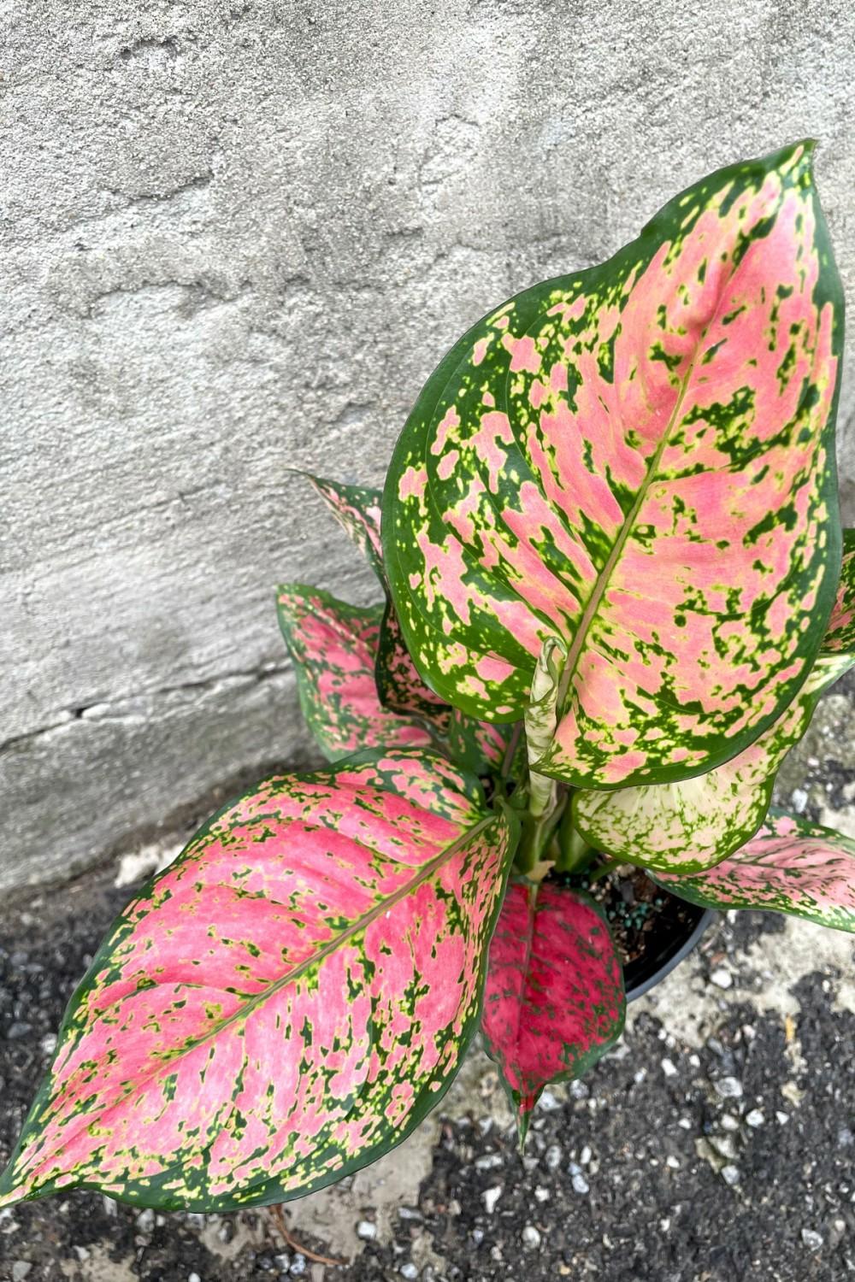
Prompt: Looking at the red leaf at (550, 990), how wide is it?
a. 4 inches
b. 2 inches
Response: b

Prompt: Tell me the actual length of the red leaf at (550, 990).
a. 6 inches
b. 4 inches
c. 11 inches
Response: b

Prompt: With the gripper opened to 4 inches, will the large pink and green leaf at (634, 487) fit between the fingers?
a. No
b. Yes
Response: a

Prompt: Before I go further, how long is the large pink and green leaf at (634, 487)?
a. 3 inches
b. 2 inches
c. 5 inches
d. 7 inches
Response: d

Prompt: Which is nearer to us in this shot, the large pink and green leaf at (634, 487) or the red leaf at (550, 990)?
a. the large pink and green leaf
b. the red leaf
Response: a

